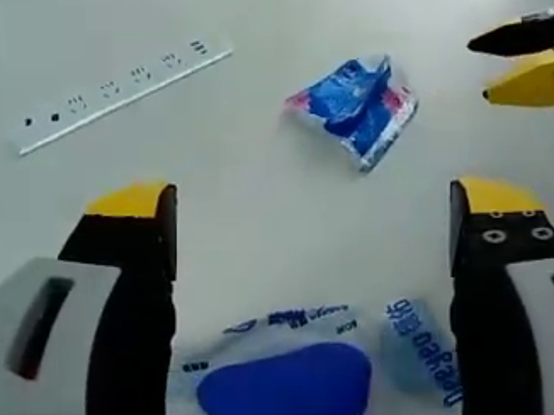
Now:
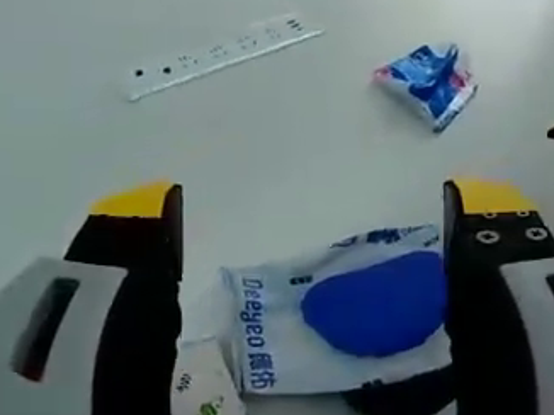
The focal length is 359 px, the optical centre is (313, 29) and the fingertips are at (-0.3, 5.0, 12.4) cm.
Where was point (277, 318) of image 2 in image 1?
[174, 404]
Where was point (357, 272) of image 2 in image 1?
[259, 362]
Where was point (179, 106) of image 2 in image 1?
[70, 157]
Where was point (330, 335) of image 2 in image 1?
out of view
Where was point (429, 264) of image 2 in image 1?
[343, 355]
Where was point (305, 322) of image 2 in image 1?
[203, 411]
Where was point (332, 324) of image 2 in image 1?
out of view
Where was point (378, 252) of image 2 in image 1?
[281, 339]
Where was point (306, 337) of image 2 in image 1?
out of view
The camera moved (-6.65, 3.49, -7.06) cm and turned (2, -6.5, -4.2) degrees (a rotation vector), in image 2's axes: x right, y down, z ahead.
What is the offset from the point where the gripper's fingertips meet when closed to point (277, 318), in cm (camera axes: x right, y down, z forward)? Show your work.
Same point in image 1: (174, 404)
Lens distortion: too large to triangulate
Depth ~ 18.5 cm
Right of the camera ~ -2.4 cm
Down from the camera ~ 19.8 cm
From the fingertips = (right, down, depth) - fingertips = (-2.4, 19.8, 18.5) - (-0.3, 5.0, 12.4) = (-2.1, 14.8, 6.1) cm
If I closed now, would that point be between the fingertips? no
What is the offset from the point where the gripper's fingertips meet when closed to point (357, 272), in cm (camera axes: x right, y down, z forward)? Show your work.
Same point in image 1: (259, 362)
Lens distortion: too large to triangulate
Depth ~ 21.6 cm
Right of the camera ~ 3.2 cm
Down from the camera ~ 17.8 cm
From the fingertips = (right, down, depth) - fingertips = (3.2, 17.8, 21.6) - (-0.3, 5.0, 12.4) = (3.5, 12.8, 9.2) cm
If I closed now, would that point be between the fingertips? no
